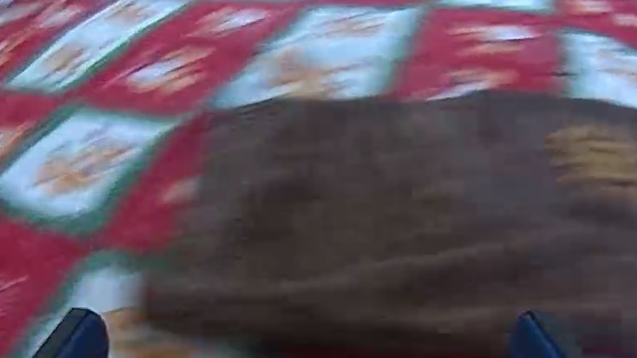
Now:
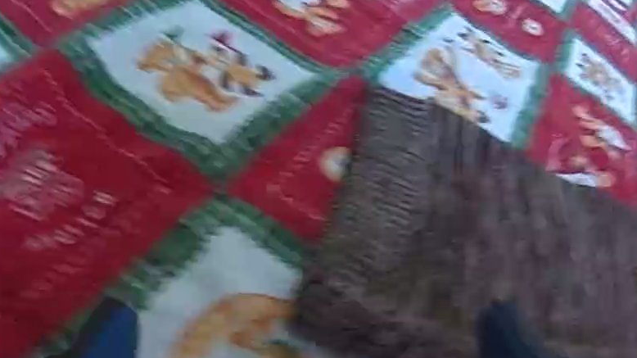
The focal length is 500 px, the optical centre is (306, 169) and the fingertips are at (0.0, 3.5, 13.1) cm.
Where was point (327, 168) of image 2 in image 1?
[171, 195]
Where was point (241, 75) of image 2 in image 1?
[108, 156]
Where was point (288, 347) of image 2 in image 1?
[144, 341]
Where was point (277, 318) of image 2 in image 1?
[136, 321]
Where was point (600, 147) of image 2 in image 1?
[495, 49]
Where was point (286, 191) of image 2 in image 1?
[137, 226]
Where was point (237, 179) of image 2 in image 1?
[101, 233]
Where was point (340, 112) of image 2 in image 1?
[184, 147]
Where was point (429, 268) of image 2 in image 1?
[260, 239]
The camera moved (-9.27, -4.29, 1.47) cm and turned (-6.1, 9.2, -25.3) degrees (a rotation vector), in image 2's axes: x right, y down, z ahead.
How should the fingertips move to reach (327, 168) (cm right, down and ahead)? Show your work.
In image 1: (171, 195)
Lens distortion: small
Without the rotation = (171, 195) rotated by (6.1, -9.2, 25.3) degrees = (95, 61)
Parallax in x = 95 − 327 = -232 px
Pixels from centre = 95 − 306 = -211 px
Depth = (focal length × move right − pixels from centre × move ahead) ÷ parallax = (500 × (-9.27) − (-211) × 1.47) ÷ (-232) = (-4635 − (-310.17)) ÷ (-232) = -4324.83 ÷ (-232) = 18.6 cm
Right of the camera = (x − centre x) × depth ÷ focal length = (327 − 306) × 18.6 ÷ 500 = 0.8 cm
Down from the camera = (y − centre y) × depth ÷ focal length = (168 − 169) × 18.6 ÷ 500 = 0.0 cm
From the fingertips = (right, down, depth) − fingertips = (0.8, 0.0, 18.6) − (0.0, 3.5, 13.1) = (0.8, -3.5, 5.5) cm
If I closed now, would that point be between the fingertips? no
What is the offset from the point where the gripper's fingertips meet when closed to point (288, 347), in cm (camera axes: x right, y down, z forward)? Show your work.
In image 1: (144, 341)
Lens distortion: too large to triangulate
Depth ≈ 13.6 cm
Right of the camera ≈ -0.5 cm
Down from the camera ≈ 5.1 cm
From the fingertips = (right, down, depth) − fingertips = (-0.5, 5.1, 13.6) − (0.0, 3.5, 13.1) = (-0.5, 1.6, 0.5) cm
If I closed now, would that point be between the fingertips? maybe
